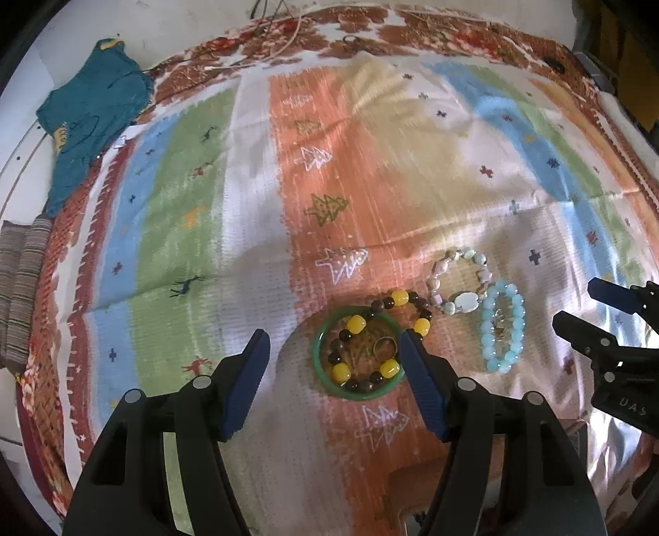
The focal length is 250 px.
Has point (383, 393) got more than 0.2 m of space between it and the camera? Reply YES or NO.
NO
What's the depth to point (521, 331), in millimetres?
175 mm
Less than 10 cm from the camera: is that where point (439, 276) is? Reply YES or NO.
NO
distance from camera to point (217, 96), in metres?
0.355 m
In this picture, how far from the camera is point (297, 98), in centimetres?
31.4 cm
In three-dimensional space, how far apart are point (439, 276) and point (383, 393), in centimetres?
10.6 cm
